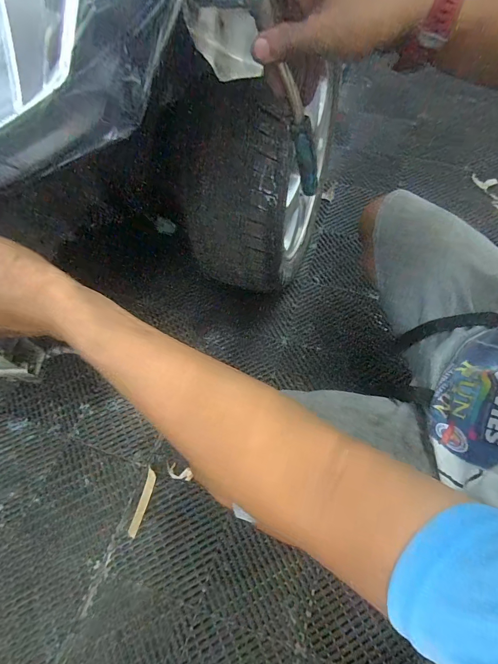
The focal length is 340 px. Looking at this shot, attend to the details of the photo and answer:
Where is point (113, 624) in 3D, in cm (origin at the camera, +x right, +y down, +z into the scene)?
(-25.1, 54.7, 60.4)

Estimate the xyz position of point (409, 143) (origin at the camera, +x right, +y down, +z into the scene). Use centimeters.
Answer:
(53.2, -61.1, 113.9)

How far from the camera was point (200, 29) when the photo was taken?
1.109 ft

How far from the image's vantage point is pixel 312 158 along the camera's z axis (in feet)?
1.270

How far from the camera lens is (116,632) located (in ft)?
1.960

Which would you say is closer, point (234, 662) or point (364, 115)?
point (234, 662)

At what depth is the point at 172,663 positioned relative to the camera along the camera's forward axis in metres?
0.566

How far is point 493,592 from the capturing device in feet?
0.468

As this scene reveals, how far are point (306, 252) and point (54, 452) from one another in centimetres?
83.5

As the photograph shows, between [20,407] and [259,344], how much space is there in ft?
1.963

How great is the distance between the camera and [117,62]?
28.2cm

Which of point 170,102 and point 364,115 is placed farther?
point 364,115

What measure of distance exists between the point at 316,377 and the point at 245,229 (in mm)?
403

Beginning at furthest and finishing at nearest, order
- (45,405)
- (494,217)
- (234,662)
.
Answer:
(494,217)
(45,405)
(234,662)

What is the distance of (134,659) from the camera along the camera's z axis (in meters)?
0.574

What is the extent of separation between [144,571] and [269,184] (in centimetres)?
75.5

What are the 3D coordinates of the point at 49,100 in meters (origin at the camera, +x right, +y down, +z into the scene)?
(-0.139, -0.160, 0.259)

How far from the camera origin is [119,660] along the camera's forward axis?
575 mm

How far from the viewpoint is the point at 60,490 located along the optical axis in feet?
2.381

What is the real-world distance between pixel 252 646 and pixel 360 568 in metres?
0.572

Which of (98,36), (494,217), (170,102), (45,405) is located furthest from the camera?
(494,217)

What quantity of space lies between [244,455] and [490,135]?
1.293m

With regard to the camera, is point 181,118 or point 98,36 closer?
point 98,36
